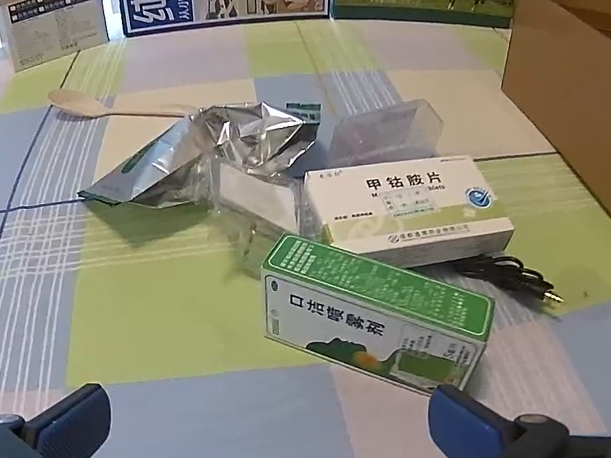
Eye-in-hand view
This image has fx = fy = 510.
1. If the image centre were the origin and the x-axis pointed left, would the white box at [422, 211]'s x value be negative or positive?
negative
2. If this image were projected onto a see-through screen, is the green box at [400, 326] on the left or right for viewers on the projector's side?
right
